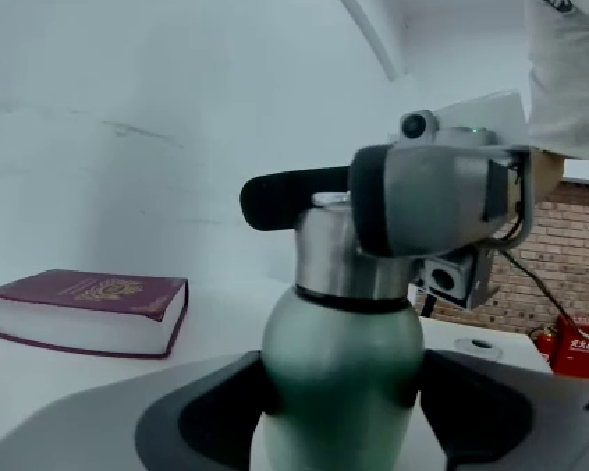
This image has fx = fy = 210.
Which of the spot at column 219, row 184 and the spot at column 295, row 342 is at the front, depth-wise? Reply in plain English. That would be the spot at column 295, row 342.
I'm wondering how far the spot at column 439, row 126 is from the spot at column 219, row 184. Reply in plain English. ~18.1 inches
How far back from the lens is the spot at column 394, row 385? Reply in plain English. Approximately 2.8 inches.
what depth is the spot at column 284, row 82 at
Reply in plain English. 23.4 inches.
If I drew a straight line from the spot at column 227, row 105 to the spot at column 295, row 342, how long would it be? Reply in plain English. Best guess: 22.0 inches.
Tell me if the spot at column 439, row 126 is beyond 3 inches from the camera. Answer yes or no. Yes
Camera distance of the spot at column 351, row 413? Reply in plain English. The camera is 2.8 inches from the spot at column 351, row 413.
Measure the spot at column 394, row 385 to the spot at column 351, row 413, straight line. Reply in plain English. Roughly 0.9 inches.
